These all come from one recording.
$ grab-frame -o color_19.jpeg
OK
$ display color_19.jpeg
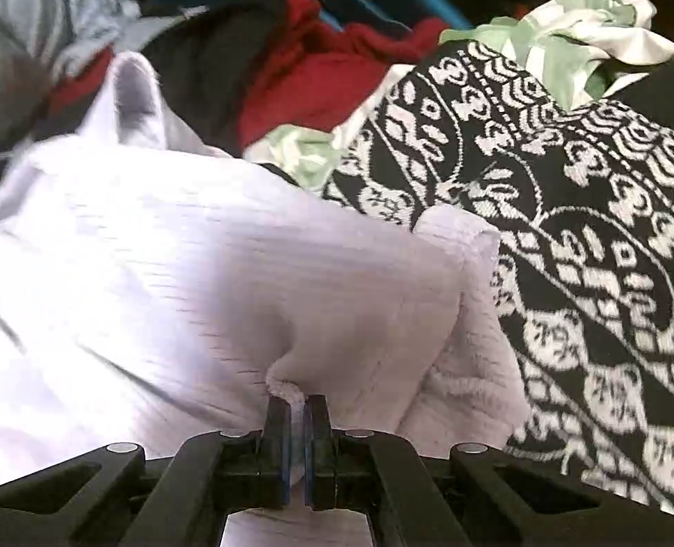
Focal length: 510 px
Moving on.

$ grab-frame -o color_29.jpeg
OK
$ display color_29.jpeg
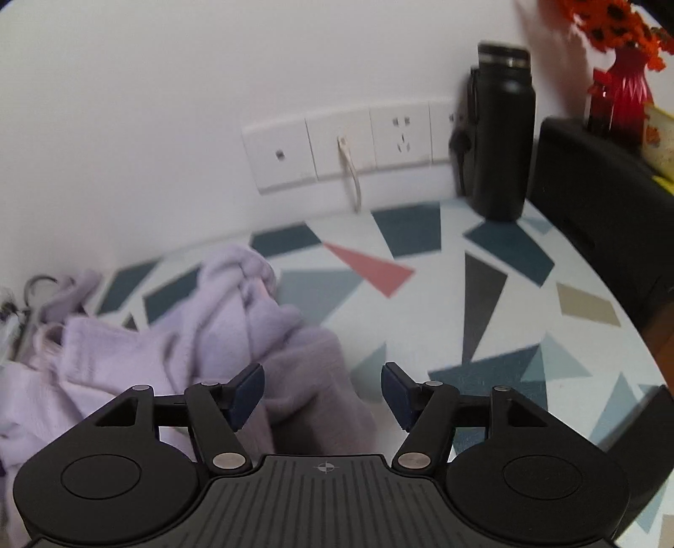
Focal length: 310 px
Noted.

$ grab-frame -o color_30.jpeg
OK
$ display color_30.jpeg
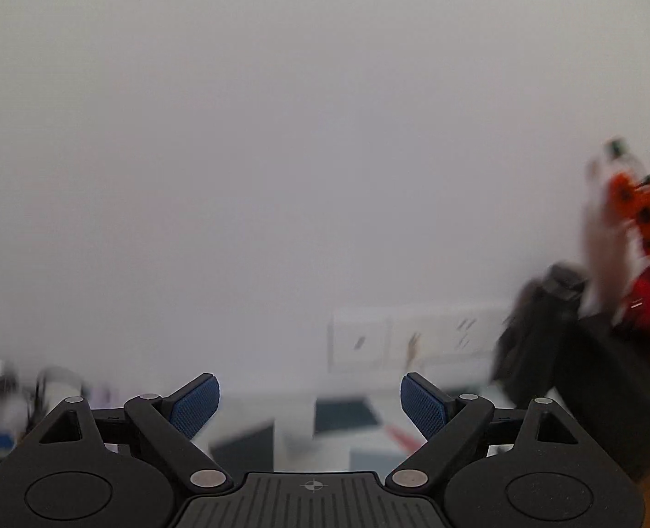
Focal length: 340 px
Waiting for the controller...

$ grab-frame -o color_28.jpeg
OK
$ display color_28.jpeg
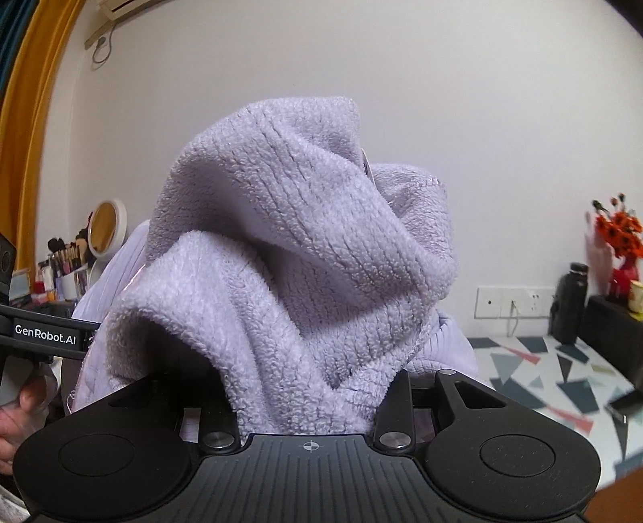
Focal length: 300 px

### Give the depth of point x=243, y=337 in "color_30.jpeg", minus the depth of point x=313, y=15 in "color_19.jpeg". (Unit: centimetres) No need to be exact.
11 cm

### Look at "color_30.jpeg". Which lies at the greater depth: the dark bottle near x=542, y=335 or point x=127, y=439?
the dark bottle near x=542, y=335

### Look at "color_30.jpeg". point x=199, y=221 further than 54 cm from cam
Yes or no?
no

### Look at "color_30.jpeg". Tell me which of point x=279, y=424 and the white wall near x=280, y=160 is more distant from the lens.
point x=279, y=424

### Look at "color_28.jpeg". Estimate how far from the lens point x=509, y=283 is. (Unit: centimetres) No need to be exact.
77 cm

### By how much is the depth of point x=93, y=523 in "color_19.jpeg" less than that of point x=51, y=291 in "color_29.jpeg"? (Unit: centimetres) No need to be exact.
43 cm

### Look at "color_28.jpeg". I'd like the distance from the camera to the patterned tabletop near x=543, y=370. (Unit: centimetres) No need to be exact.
58 cm

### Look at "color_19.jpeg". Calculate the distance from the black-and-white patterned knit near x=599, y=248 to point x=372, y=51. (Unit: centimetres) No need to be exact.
30 cm

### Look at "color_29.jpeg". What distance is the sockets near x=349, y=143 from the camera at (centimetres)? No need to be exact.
40 cm

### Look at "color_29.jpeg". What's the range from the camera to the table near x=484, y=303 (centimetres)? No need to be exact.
30 cm

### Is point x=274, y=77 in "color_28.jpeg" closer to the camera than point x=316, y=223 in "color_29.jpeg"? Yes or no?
no

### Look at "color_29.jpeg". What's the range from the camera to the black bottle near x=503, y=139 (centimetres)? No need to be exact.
32 cm

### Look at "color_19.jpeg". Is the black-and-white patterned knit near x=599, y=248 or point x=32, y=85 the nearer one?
the black-and-white patterned knit near x=599, y=248

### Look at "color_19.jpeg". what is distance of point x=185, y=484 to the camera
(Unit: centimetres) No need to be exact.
7 cm

